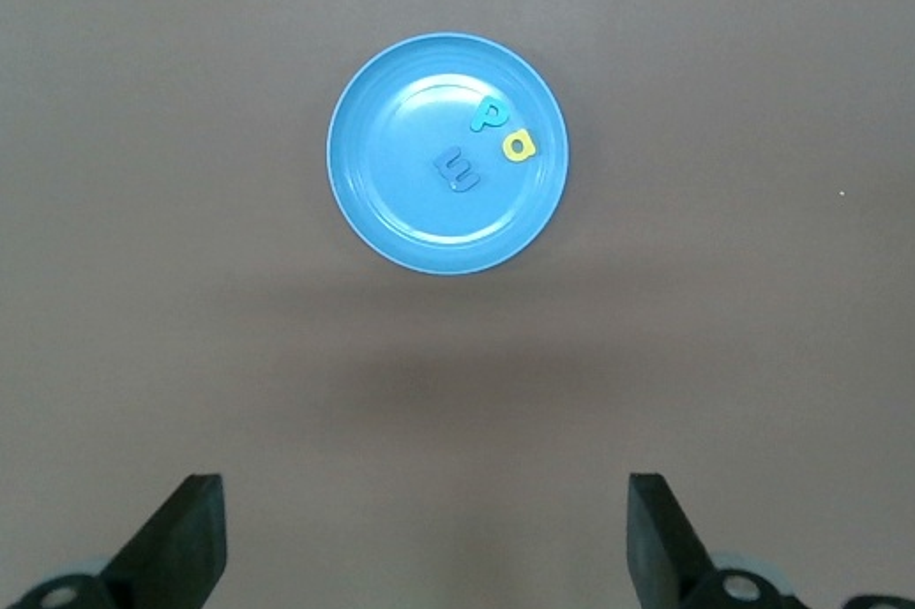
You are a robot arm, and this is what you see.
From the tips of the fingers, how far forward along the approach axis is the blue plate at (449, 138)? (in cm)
42.2 cm forward.
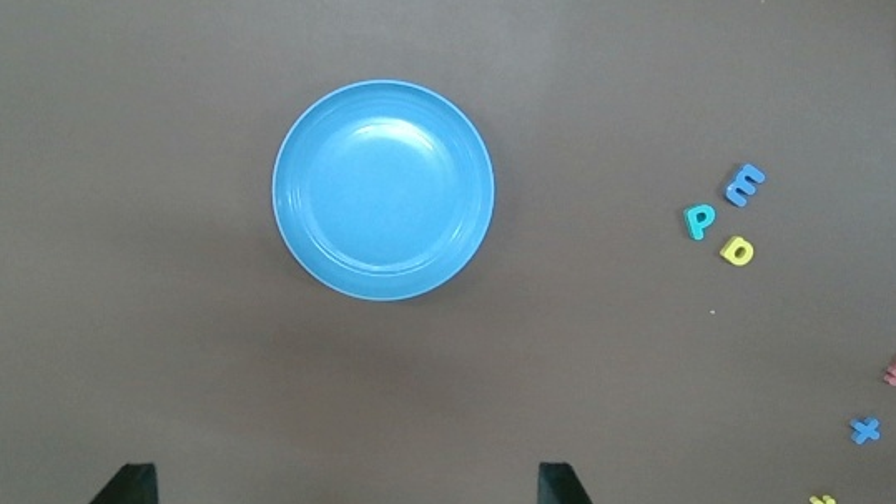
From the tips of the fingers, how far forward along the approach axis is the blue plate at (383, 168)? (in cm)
43.3 cm forward.
